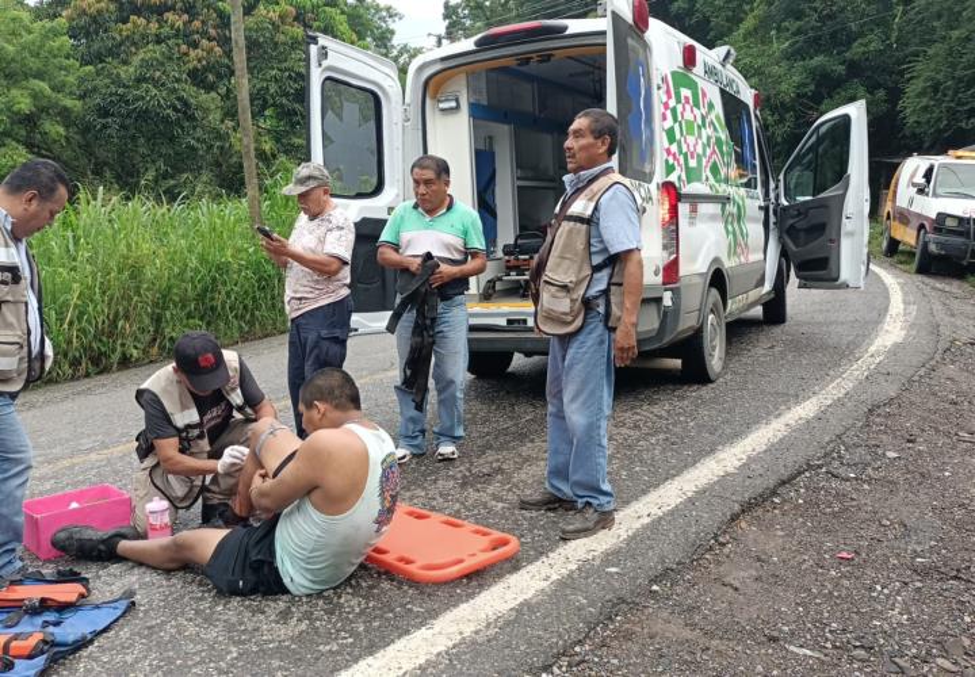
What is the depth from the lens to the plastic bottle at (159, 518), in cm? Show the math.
Opposite edges: (158, 496), (161, 538)
Actual size across the view ~ 18.0 cm
Size in pixels = sqrt((161 - 158)**2 + (538 - 496)**2) = 42 px
Focal length ~ 860 px
Depth = focal length * actual size / size in pixels = 860 * 18.0 / 42 = 368.6 cm
